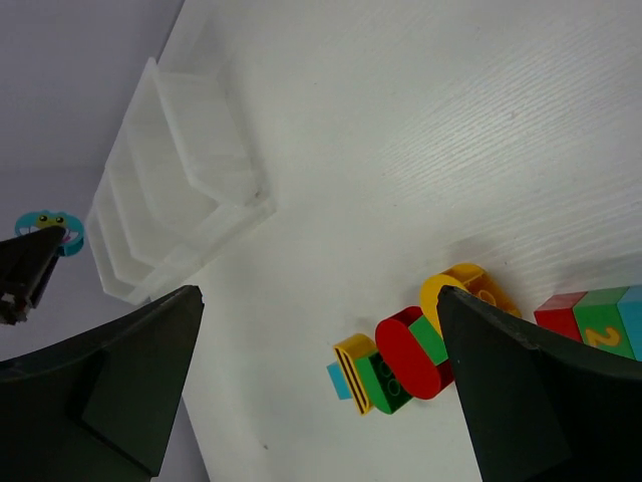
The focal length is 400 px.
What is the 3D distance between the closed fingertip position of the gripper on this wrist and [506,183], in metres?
0.154

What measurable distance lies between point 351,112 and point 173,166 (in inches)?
10.77

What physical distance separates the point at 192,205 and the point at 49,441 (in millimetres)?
444

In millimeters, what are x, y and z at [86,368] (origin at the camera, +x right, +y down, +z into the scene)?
(-47, 26, 79)

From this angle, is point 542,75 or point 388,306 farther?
point 388,306

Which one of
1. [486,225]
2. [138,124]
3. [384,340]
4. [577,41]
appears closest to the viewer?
[577,41]

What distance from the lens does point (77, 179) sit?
827 mm

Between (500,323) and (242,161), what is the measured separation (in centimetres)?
36.2

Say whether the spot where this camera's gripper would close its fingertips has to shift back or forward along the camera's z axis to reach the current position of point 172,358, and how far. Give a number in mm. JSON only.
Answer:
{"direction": "back", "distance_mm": 26}

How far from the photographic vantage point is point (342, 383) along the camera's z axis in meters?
0.343

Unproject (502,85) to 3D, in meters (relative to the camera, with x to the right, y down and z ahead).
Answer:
(0.107, -0.089, 0.228)

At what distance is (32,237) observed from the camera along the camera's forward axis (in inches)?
15.62

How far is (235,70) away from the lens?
16.65 inches

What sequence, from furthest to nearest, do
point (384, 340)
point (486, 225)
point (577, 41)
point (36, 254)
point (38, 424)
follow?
point (36, 254), point (384, 340), point (486, 225), point (577, 41), point (38, 424)

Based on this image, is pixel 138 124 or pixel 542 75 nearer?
pixel 542 75

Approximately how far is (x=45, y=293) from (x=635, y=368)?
87.3cm

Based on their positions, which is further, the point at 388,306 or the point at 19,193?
the point at 19,193

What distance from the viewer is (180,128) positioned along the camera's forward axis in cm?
38.8

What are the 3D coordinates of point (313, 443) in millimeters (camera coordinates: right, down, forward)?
(-5, 234, 452)

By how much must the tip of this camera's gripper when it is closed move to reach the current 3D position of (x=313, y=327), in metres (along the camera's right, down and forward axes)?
(-0.004, 0.070, 0.260)

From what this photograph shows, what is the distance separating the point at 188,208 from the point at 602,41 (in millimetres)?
425

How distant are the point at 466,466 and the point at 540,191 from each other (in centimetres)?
21.5

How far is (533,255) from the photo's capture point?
0.233m

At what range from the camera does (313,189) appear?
367 millimetres

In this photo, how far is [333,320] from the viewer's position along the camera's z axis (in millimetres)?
383

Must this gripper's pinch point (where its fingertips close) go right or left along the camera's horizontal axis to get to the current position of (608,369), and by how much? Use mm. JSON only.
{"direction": "right", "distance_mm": 52}

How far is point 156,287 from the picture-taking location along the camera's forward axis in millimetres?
658
